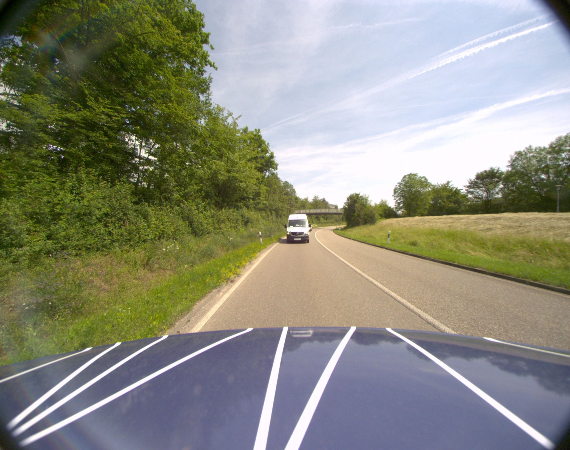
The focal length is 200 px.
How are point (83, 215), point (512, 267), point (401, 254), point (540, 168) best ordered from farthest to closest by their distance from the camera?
1. point (540, 168)
2. point (401, 254)
3. point (512, 267)
4. point (83, 215)

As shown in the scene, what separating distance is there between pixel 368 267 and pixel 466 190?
2010 inches

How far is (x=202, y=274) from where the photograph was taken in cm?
592

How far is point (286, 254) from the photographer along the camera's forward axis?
1150 cm

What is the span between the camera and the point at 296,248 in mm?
13854

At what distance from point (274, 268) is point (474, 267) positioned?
6936 mm

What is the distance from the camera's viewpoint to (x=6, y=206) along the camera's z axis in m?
4.33

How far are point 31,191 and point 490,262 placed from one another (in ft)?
46.2

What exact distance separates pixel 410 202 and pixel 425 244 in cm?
3555

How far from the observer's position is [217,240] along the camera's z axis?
12353 mm

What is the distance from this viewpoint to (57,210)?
4782 mm

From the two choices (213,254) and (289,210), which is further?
(289,210)

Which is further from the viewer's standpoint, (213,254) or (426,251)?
(426,251)

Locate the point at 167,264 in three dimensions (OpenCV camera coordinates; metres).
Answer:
(-4.30, 1.37, 7.27)

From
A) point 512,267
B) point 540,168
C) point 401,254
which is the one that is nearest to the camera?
point 512,267

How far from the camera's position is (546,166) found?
30.5 meters

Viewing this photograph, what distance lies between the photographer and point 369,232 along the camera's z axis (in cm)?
2542

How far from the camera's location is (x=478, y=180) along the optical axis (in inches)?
1617

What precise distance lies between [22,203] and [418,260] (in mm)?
13473

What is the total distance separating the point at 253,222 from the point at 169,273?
1715cm

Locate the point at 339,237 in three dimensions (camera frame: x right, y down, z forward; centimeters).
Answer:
(671, 134, 2527)

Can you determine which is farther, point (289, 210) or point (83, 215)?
point (289, 210)

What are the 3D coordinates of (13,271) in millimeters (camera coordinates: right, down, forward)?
(-5278, 862, 3877)
